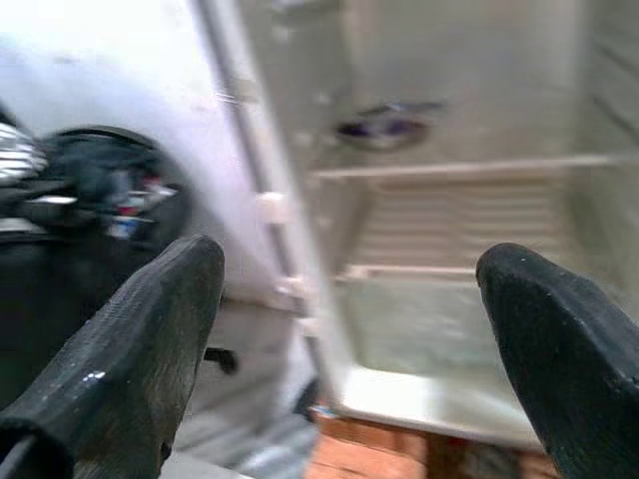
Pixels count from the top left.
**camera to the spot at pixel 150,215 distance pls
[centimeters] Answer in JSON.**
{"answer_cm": 92.7}

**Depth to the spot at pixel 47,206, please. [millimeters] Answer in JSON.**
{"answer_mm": 760}

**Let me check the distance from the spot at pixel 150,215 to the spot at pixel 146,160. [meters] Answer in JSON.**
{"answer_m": 0.164}

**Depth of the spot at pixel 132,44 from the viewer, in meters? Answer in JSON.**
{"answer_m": 0.927}

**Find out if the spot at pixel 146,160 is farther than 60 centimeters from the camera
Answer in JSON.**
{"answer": true}

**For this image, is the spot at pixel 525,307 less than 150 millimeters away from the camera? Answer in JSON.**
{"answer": true}

